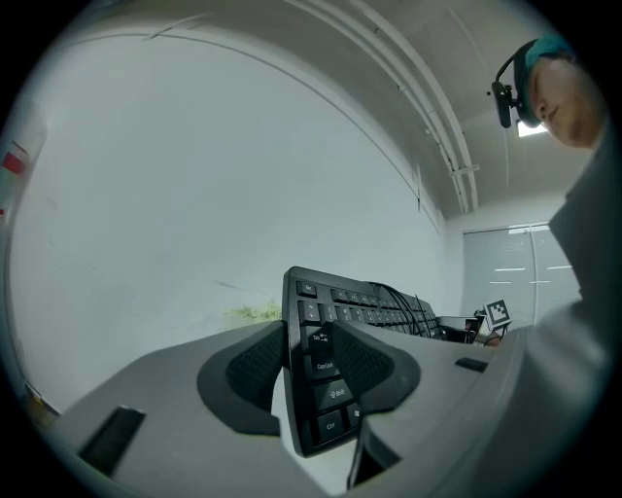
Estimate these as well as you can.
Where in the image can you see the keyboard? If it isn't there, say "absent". (364, 304)
